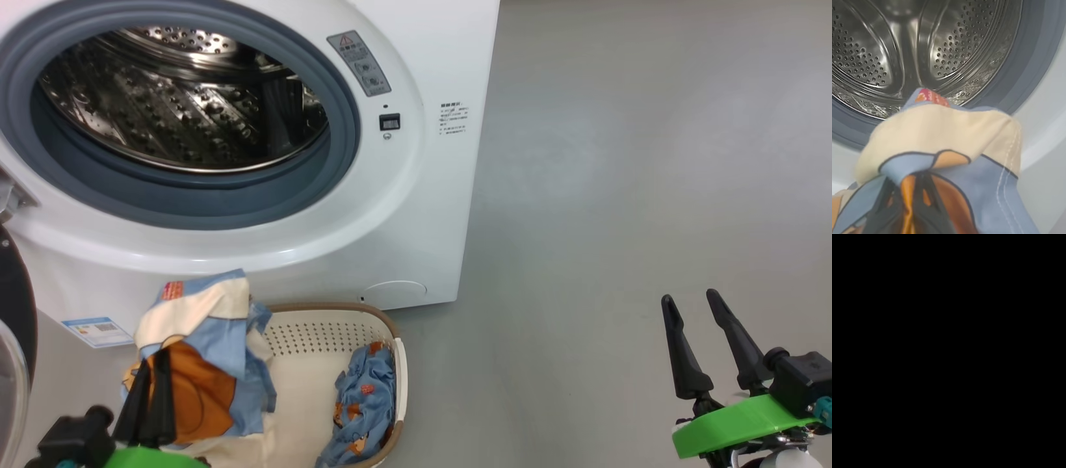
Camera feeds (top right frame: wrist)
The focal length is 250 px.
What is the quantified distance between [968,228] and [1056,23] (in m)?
0.269

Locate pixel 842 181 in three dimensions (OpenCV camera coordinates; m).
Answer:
(-0.157, 0.095, 0.346)

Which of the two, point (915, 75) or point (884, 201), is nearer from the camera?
point (884, 201)

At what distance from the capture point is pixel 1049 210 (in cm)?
45.1

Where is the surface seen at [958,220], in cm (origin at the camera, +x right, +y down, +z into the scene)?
(0.4, 4.5, 10.6)

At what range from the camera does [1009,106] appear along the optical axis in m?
0.344

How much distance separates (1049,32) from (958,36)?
1.181 ft

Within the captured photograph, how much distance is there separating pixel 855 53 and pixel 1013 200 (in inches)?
22.66

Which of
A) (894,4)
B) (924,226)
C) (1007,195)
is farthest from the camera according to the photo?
(894,4)

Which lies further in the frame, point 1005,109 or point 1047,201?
point 1047,201

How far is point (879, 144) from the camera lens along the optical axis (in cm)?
9.8

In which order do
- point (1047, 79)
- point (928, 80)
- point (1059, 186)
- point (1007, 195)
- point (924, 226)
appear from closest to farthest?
1. point (924, 226)
2. point (1007, 195)
3. point (1047, 79)
4. point (1059, 186)
5. point (928, 80)

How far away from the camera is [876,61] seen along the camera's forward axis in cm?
62.2

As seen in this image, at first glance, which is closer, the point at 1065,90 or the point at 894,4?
the point at 1065,90

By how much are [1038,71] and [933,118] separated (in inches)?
9.90

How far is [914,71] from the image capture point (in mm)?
654

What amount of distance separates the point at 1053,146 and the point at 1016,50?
14.4cm

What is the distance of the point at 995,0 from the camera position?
61.0cm

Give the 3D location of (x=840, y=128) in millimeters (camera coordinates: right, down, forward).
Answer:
(-142, 15, 312)

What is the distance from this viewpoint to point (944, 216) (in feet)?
0.252

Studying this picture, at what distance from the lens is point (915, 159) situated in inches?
3.56

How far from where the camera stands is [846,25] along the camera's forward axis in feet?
1.885

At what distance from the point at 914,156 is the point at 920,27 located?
56.4cm
